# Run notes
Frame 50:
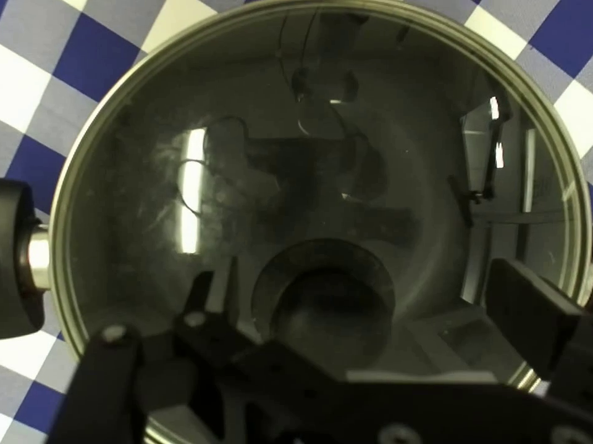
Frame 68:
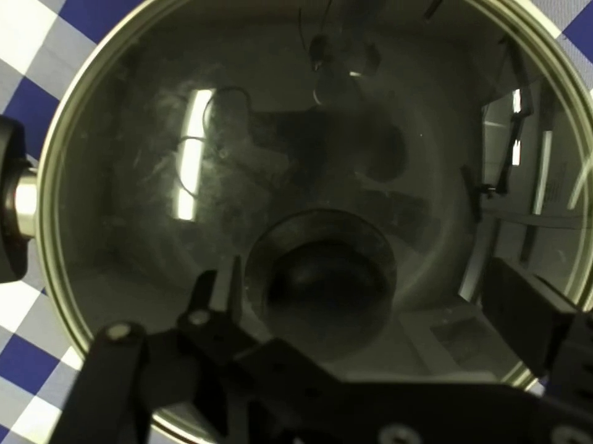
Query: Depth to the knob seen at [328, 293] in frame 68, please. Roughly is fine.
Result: 16 centimeters.
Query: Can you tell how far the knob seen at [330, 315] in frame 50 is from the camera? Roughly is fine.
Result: 16 centimeters.
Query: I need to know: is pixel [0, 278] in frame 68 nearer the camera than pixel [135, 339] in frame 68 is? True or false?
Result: False.
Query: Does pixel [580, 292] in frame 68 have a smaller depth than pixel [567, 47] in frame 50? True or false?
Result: True.
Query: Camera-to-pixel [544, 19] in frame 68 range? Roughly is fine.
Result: 27 centimeters.
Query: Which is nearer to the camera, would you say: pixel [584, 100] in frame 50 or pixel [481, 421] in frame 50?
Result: Pixel [481, 421] in frame 50.
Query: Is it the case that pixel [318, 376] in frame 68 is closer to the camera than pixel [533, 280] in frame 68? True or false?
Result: True.
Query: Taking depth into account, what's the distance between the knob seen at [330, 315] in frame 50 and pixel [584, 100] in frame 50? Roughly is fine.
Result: 25 centimeters.
